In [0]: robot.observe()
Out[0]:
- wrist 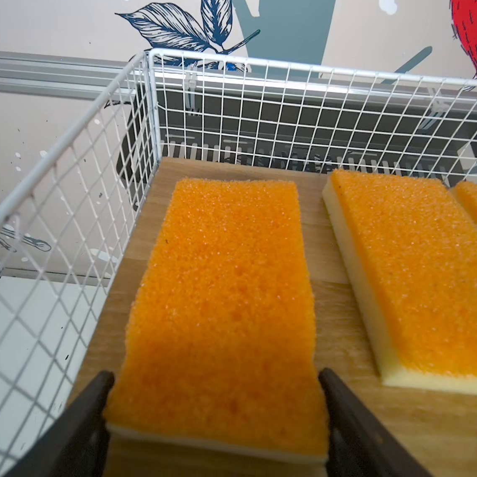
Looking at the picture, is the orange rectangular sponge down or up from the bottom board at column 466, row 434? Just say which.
up

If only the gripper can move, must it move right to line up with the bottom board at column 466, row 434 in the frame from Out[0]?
yep

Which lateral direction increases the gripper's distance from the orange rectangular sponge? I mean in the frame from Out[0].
left

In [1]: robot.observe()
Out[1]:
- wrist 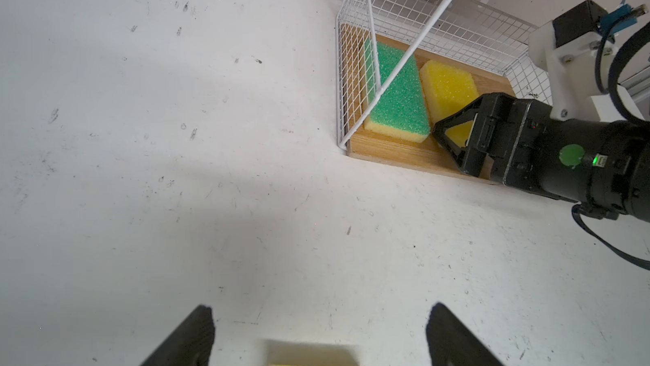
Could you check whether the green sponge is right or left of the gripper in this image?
right

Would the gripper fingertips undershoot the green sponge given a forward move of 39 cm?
nope

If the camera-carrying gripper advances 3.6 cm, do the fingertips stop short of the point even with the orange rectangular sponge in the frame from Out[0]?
nope

